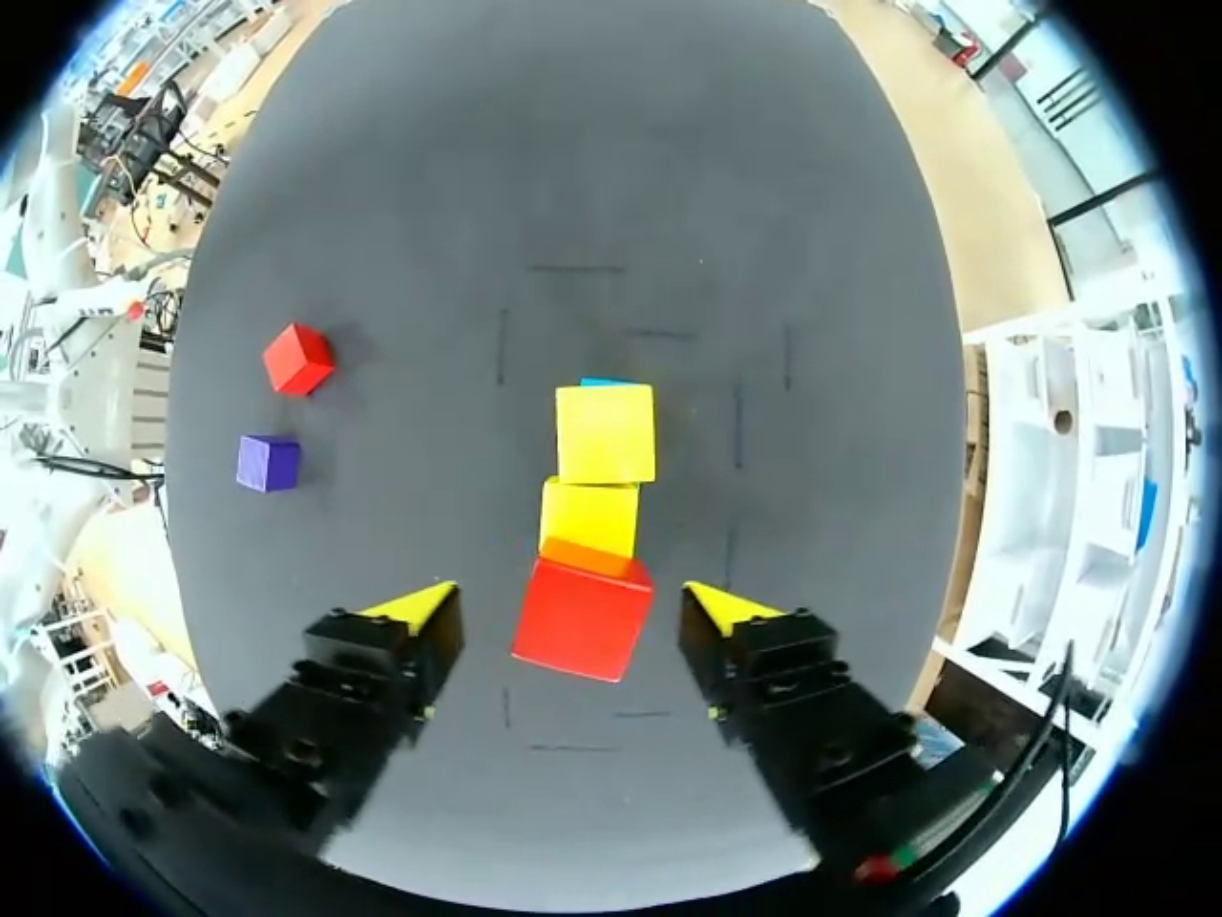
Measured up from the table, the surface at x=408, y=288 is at 0.0 centimetres.
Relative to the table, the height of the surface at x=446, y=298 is 0.0 centimetres.
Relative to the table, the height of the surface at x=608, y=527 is 8.8 centimetres.
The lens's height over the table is 21.2 centimetres.
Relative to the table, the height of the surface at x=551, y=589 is 11.8 centimetres.
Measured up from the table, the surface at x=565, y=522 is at 8.8 centimetres.
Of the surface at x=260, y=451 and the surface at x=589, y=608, the surface at x=589, y=608 is higher.
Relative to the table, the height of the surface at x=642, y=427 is 8.9 centimetres.
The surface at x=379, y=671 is 15.2 centimetres above the table.
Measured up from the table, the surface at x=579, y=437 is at 8.8 centimetres.
